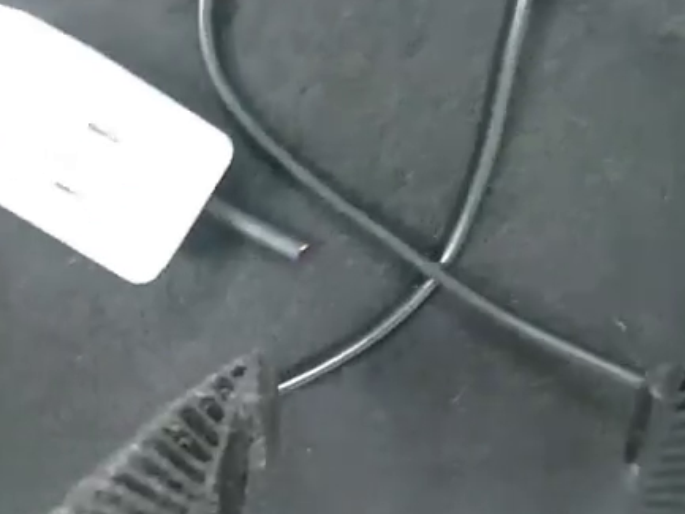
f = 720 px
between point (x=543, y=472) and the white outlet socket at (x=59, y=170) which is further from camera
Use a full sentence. Of the pair point (x=543, y=472) and the white outlet socket at (x=59, y=170), the one farther out is point (x=543, y=472).
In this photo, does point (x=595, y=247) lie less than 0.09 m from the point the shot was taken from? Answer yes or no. no
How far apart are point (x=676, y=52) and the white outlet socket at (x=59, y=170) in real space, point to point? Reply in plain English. Straight-line distance, point (x=676, y=52) to the white outlet socket at (x=59, y=170): 0.13 m.
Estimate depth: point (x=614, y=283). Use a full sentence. The camera sees point (x=614, y=283) at a depth of 0.16 m.
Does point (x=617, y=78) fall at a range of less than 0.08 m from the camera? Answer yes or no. no
